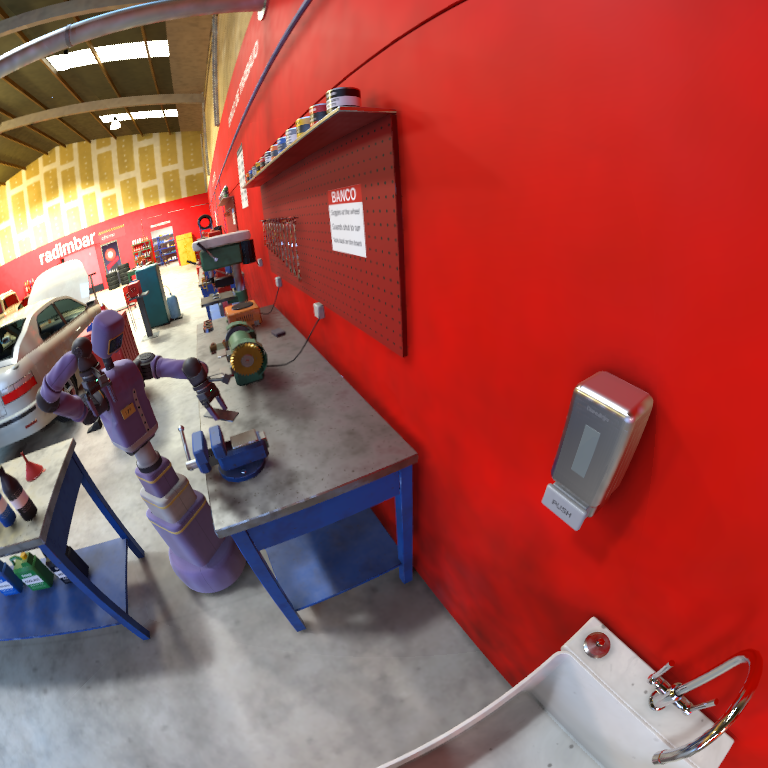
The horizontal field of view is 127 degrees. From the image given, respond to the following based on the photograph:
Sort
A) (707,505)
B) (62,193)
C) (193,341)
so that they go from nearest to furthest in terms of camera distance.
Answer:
1. (707,505)
2. (193,341)
3. (62,193)

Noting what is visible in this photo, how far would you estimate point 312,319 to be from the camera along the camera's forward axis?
6.285ft

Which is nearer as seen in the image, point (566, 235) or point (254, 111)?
point (566, 235)

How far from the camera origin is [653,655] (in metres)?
0.415

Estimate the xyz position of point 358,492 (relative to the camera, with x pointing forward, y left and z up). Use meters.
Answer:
(1.081, 0.082, -0.349)

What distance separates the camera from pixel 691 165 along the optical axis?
0.801 feet

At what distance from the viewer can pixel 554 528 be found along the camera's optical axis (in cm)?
66.4

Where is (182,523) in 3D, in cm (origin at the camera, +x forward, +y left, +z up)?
(128.5, 89.8, -62.2)

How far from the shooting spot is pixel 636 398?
1.295 ft

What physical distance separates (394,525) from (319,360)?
934 mm

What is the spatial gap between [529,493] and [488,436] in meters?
0.171

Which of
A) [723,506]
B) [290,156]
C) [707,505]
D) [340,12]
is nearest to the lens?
[723,506]

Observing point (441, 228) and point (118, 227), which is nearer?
point (441, 228)

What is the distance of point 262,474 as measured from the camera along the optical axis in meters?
1.053

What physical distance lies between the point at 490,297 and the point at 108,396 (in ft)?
4.032

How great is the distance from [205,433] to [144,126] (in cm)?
1819.3

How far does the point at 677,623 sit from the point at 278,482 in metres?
1.103

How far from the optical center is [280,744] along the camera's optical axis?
809 mm

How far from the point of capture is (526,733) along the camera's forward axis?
0.527 metres

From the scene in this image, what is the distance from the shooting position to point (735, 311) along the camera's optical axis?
261mm

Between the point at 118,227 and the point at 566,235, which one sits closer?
the point at 566,235

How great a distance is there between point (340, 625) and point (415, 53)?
6.829 ft

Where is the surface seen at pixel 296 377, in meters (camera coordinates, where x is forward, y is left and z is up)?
(1.620, 0.416, 0.031)
